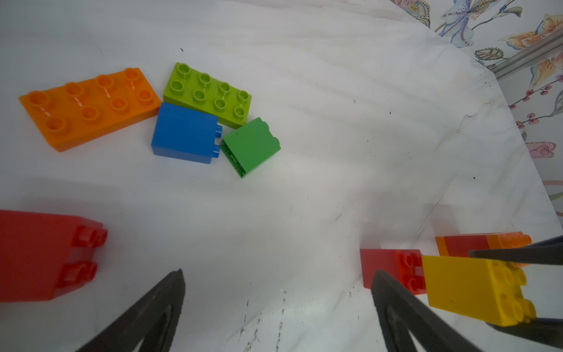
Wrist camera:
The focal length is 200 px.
### lateral/vertical alignment correction for the orange plate at 88,106
(Unit: centimetres) Roughly is fine. Return JSON. Positive means right and down.
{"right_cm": -11, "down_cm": -7}

### what depth is the orange plate at 88,106 at
(Unit: centimetres) Roughly is fine. Return JSON.
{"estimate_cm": 12}

